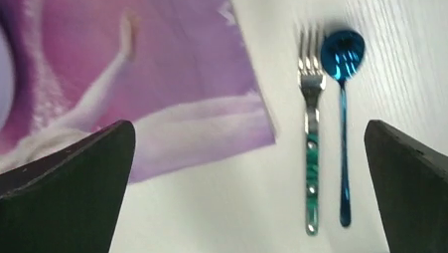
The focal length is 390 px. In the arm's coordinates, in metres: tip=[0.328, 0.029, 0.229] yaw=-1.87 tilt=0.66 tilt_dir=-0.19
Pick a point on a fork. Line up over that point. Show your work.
Fork: pixel (312, 81)
Where the gripper would land: (271, 44)
Gap right in the picture: about 0.039 m
Gap up in the picture: about -0.034 m
Picture right, in the arm's axes = (cos(yaw), sin(yaw)) = (cos(-1.87), sin(-1.87)) = (-0.295, -0.956)
Picture up, in the arm's axes = (-sin(yaw), cos(yaw)) = (0.956, -0.295)
Move = gap right * picture right + gap up * picture up = 0.039 * (-0.295, -0.956) + (-0.034) * (0.956, -0.295) = (-0.044, -0.027) m
Goal = tip + move = (0.328, 0.029) + (-0.044, -0.027) = (0.284, 0.002) m
Distance to move = sqrt((-0.044)^2 + (-0.027)^2) = 0.052 m
Lined up already (within 0.02 m)? 0.052 >= 0.02, so no
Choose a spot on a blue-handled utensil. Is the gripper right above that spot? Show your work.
Blue-handled utensil: pixel (343, 49)
Where the gripper would land: (271, 44)
Gap right in the picture: about 0.063 m
Gap up in the picture: about 0.000 m
Picture right, in the arm's axes = (cos(yaw), sin(yaw)) = (cos(-1.87), sin(-1.87)) = (-0.295, -0.956)
Picture up, in the arm's axes = (-sin(yaw), cos(yaw)) = (0.956, -0.295)
Move = gap right * picture right + gap up * picture up = 0.063 * (-0.295, -0.956) + 0.000 * (0.956, -0.295) = (-0.019, -0.060) m
Goal = tip + move = (0.328, 0.029) + (-0.019, -0.060) = (0.309, -0.031) m
Distance to move = sqrt((-0.019)^2 + (-0.060)^2) = 0.063 m
Lined up (within 0.02 m)? 0.063 >= 0.02, so no
